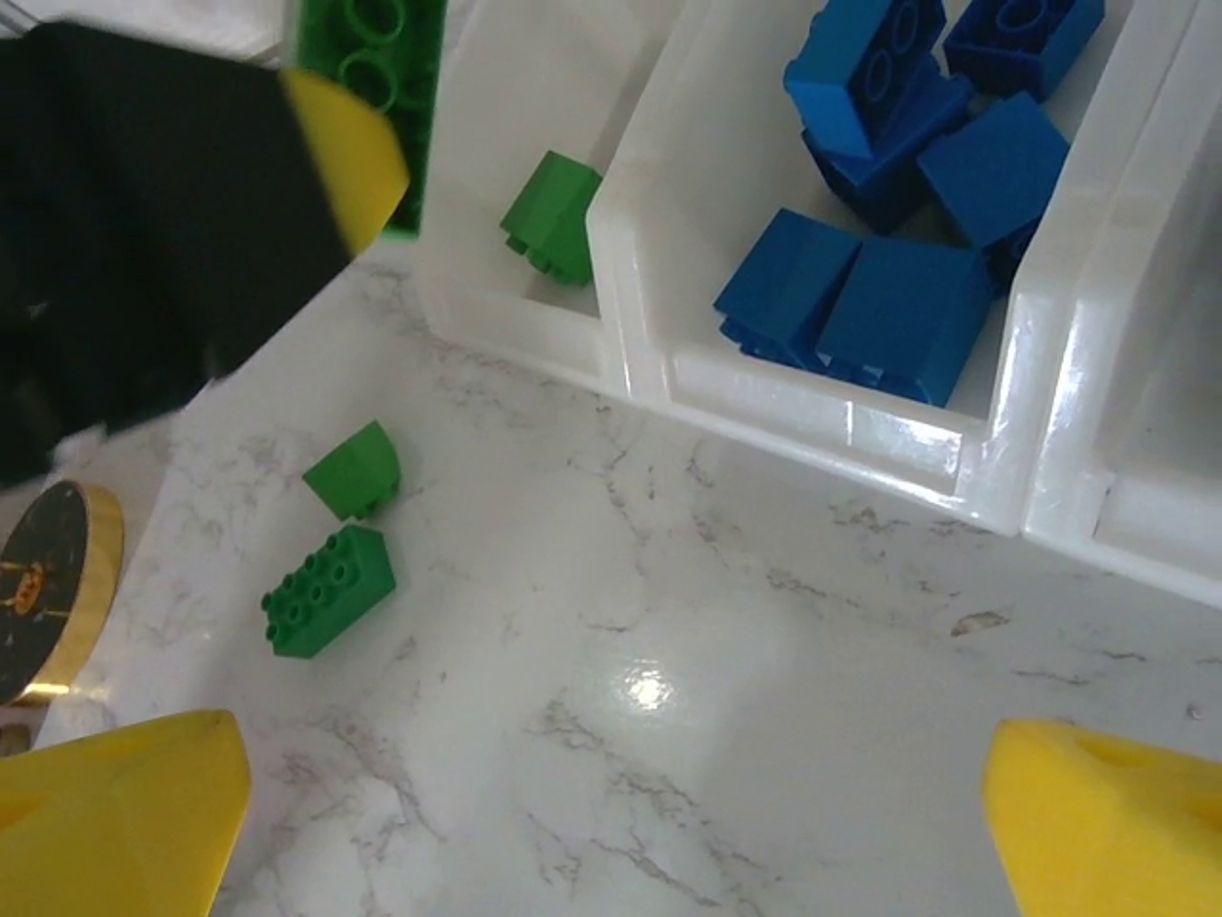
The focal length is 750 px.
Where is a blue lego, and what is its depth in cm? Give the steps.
Position in the image: (1012, 46)
Edges: (946, 50), (1081, 50)
Apparent span = 1081 − 946 = 135 px
True span ≈ 3.8 cm
Depth = focal length × true span ÷ apparent span = 750 × 3.8 ÷ 135 = 21.1 cm
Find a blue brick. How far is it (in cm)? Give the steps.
Position in the image: (905, 323)
Edges: (845, 290), (975, 342)
Apparent span = √((975 − 845)² + (342 − 290)²) = 140 px
True span ≈ 4.1 cm
Depth = focal length × true span ÷ apparent span = 750 × 4.1 ÷ 140 = 22.0 cm
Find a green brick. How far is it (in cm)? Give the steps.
Position in the image: (346, 577)
Edges: (269, 640), (384, 545)
Apparent span = √((384 − 269)² + (640 − 545)²) = 149 px
True span ≈ 6.9 cm
Depth = focal length × true span ÷ apparent span = 750 × 6.9 ÷ 149 = 34.7 cm
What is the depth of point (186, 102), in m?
0.122
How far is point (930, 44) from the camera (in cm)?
22.0
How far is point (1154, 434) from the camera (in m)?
0.190
